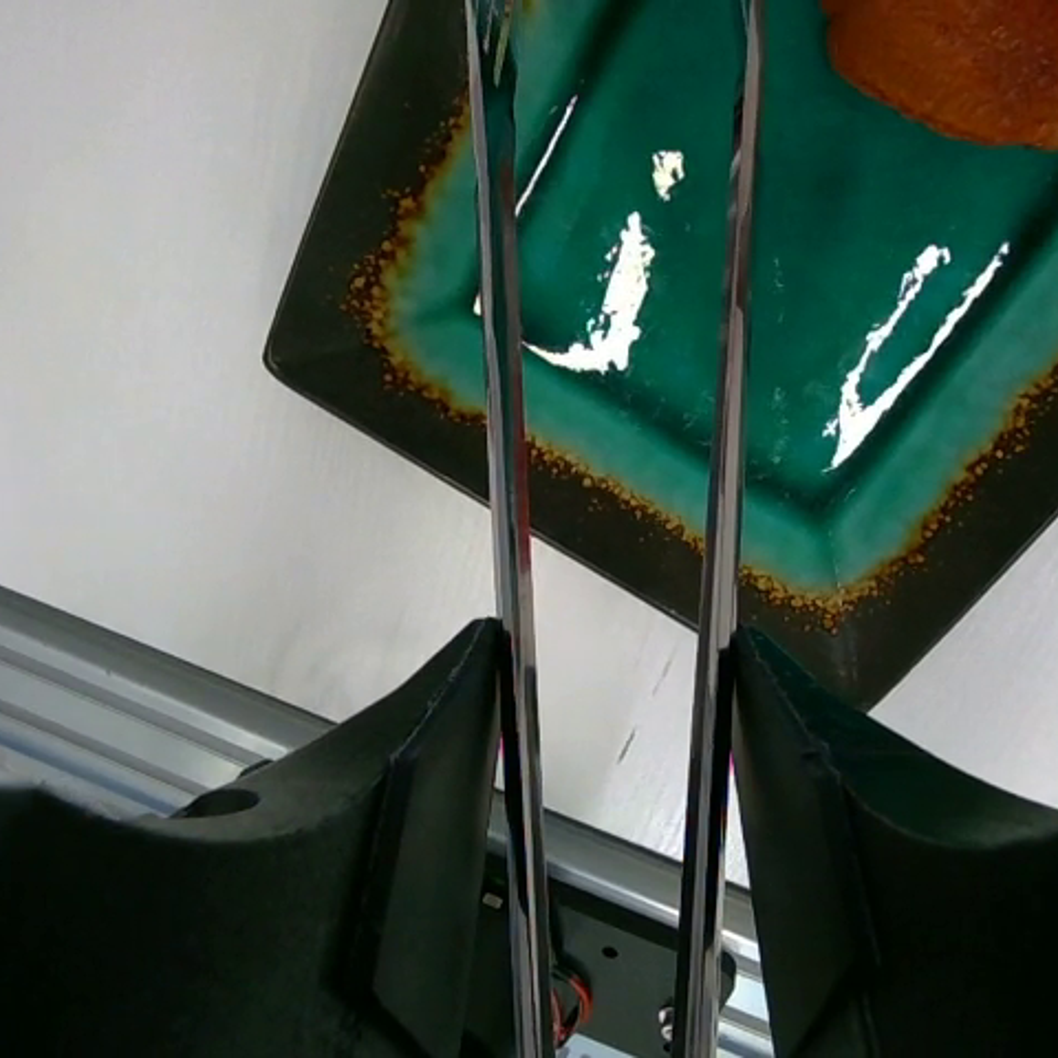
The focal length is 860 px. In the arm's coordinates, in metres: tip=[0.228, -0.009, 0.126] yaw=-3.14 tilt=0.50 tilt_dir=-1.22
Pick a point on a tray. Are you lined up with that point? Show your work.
Tray: at (333, 351)
Spot straight below the gripper: (693, 464)
Error right in the image ≈ -0.103 m
Error up in the image ≈ 0.029 m
Image right, in the arm's axes = (cos(yaw), sin(yaw)) = (cos(-3.14), sin(-3.14)) = (-1.000, -0.002)
Image up, in the arm's axes = (-sin(yaw), cos(yaw)) = (0.002, -1.000)
Move = error right × image right + error up × image up = -0.103 × (-1.000, -0.002) + 0.029 × (0.002, -1.000) = (0.103, -0.029) m
Goal = tip + move = (0.228, -0.009) + (0.103, -0.029) = (0.331, -0.038) m
Length of the move = √(0.103² + (-0.029)²) = 0.107 m
Lined up (within 0.02 m)? 0.107 ≥ 0.02, so no
